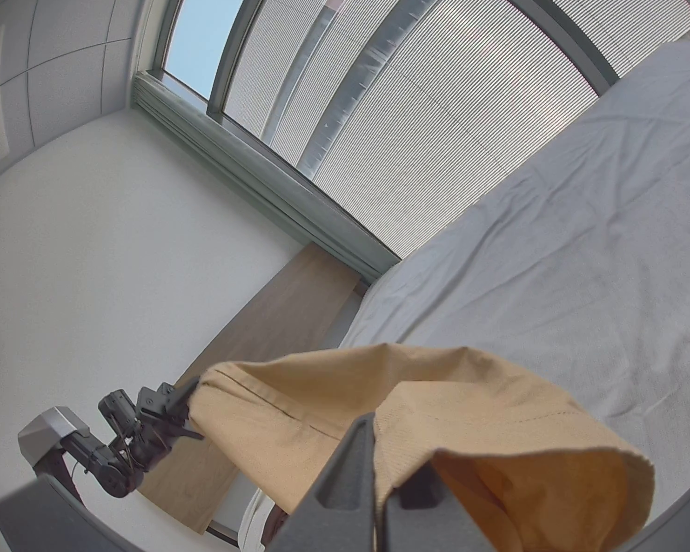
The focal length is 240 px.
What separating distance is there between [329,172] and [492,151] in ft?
2.89

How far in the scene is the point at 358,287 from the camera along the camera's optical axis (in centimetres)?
151.4

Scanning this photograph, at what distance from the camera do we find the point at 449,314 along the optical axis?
0.52m

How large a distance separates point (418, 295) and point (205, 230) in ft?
3.99

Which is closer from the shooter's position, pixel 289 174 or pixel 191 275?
pixel 191 275

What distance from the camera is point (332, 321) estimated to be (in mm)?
1274

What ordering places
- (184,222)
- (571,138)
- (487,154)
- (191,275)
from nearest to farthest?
(571,138) → (487,154) → (191,275) → (184,222)

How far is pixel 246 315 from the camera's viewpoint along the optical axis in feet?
3.59

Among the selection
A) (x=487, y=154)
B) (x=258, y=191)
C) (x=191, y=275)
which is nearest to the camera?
(x=487, y=154)

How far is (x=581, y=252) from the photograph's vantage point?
10.74 inches

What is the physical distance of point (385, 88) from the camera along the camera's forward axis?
0.96 m

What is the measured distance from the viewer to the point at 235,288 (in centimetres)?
120.8

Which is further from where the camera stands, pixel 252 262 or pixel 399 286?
pixel 252 262

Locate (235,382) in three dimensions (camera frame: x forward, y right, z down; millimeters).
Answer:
(250, -128, 119)

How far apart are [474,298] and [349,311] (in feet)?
3.12

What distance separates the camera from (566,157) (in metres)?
0.47

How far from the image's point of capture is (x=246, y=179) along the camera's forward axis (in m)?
1.39

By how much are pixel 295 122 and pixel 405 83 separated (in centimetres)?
66.0

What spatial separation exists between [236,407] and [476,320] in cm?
42.2

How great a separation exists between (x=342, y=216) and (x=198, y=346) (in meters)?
0.98

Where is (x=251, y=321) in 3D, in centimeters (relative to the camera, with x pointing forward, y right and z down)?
(108.8, -43.9, 20.6)

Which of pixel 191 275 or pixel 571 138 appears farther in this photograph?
pixel 191 275

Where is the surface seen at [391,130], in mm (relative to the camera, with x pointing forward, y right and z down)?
(1066, 213, -714)
